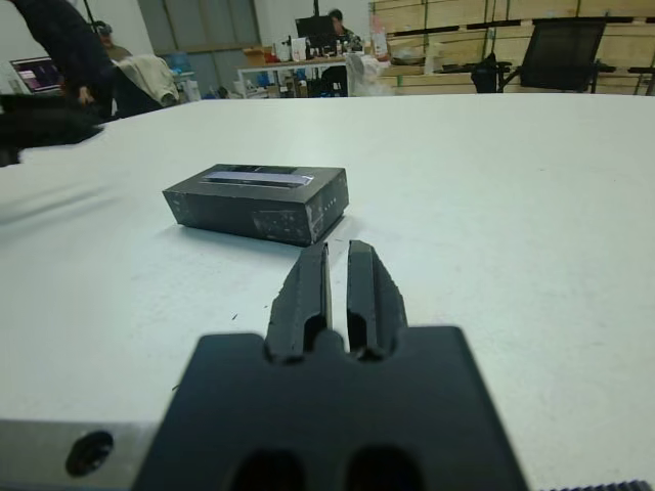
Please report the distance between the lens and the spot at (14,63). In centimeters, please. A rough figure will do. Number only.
196
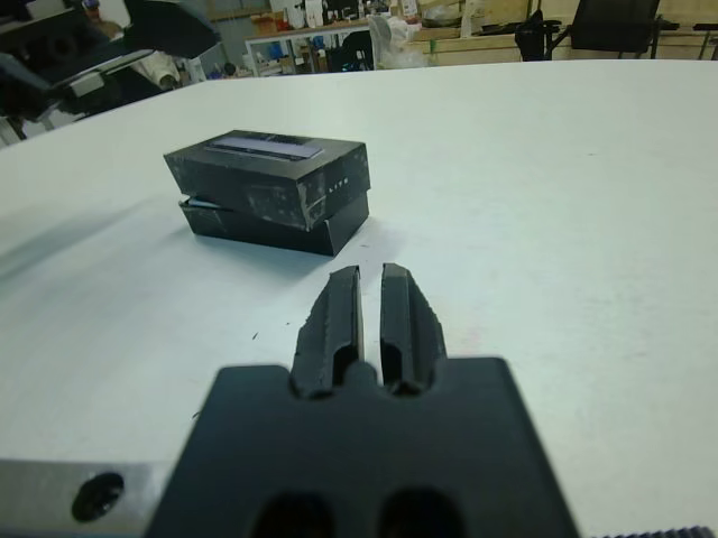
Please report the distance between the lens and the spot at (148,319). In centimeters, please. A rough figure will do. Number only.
16
